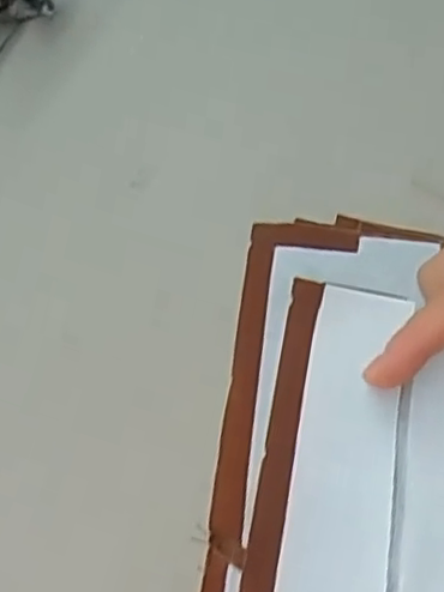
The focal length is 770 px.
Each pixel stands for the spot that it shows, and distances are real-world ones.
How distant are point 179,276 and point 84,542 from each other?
4.12 inches

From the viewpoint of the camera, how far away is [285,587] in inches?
8.93

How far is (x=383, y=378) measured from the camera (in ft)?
0.83

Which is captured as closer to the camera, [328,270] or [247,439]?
[247,439]

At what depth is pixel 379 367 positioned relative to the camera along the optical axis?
0.834 feet

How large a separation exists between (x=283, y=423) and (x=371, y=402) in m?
0.03

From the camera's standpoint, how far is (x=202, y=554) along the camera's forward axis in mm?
236

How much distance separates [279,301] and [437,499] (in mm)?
86

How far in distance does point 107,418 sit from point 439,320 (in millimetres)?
116

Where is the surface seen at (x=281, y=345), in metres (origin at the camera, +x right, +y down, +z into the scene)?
(0.021, 0.017, 0.277)

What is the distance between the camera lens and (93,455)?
26.2 cm

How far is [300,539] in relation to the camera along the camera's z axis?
0.770ft

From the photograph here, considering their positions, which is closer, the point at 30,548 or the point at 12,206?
the point at 30,548

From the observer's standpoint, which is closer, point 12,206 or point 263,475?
point 263,475

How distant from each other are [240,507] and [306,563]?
0.03 metres

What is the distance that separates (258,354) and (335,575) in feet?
0.26

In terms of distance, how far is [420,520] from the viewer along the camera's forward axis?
0.24 metres

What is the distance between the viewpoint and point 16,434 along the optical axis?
0.867 feet

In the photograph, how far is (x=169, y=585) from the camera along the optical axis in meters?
0.24

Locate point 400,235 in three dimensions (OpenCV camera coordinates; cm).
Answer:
(6.9, -2.4, 30.0)

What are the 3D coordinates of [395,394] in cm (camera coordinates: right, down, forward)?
(5.6, 3.2, 25.5)

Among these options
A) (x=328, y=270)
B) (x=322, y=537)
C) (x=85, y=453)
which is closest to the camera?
(x=322, y=537)

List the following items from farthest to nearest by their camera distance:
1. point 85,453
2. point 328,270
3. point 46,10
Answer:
point 46,10 → point 328,270 → point 85,453
